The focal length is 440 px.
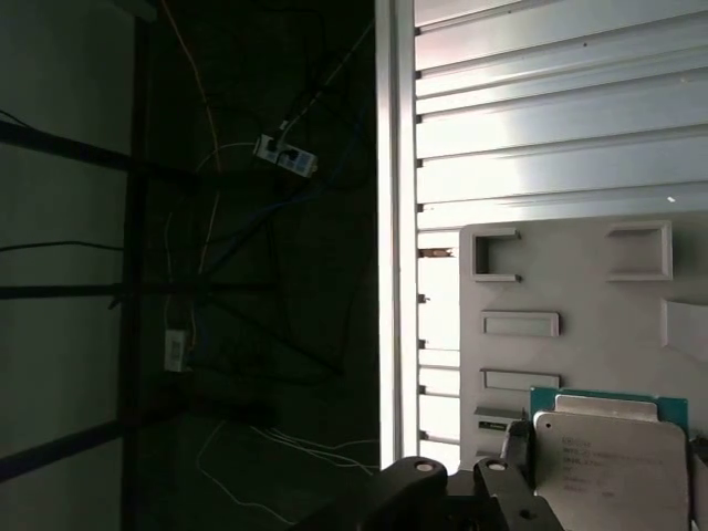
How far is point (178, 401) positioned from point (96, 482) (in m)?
0.419

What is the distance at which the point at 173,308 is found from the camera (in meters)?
1.418

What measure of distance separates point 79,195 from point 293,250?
72.8 cm

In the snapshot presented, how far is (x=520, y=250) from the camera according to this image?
0.322m

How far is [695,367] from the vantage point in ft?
0.938

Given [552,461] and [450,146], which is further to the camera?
[450,146]

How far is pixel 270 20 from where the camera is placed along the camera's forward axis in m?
1.294

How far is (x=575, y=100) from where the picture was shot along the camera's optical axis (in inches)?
12.42

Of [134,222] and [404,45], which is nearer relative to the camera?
[404,45]

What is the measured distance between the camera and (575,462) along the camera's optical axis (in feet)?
0.417

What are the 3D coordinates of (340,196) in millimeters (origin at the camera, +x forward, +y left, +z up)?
(1194, 32, 211)

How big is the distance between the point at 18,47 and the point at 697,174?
1555 mm

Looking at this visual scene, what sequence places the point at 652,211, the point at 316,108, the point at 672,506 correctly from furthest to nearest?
the point at 316,108 > the point at 652,211 > the point at 672,506

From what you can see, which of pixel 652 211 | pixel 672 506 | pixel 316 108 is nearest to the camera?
pixel 672 506

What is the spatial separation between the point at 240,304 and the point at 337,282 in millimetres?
331

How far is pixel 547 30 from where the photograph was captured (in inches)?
12.67

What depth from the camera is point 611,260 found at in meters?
0.300

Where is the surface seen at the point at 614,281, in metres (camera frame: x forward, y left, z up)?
(0.291, -0.176, -0.005)

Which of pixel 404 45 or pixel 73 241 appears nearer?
pixel 404 45

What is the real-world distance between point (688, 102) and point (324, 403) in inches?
42.67

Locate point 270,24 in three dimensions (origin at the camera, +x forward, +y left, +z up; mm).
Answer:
(1294, 242, 741)

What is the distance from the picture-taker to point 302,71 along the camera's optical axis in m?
1.251

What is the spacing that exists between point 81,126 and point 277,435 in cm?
113.8
